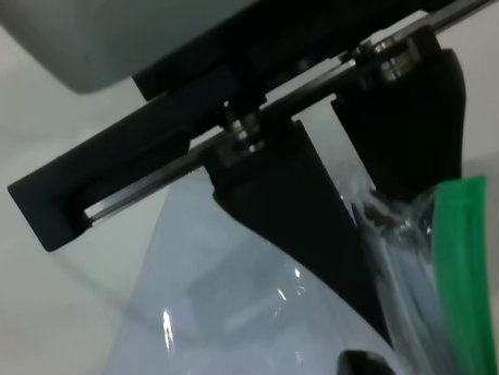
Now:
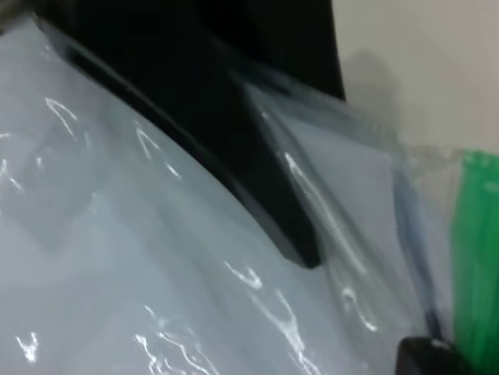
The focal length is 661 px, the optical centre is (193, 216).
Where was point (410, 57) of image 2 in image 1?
out of view
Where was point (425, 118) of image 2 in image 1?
out of view
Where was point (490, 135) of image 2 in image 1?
out of view
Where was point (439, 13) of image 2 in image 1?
out of view
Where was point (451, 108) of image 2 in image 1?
out of view
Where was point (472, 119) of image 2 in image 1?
out of view
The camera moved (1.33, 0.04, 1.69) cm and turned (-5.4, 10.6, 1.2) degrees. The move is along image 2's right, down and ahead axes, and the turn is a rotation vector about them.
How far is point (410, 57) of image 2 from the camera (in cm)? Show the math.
In image 1: out of view, so can't triangulate
Depth by eye ≈ 23.5 cm
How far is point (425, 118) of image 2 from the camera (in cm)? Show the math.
In image 1: out of view, so can't triangulate
Depth by eye ≈ 22.8 cm
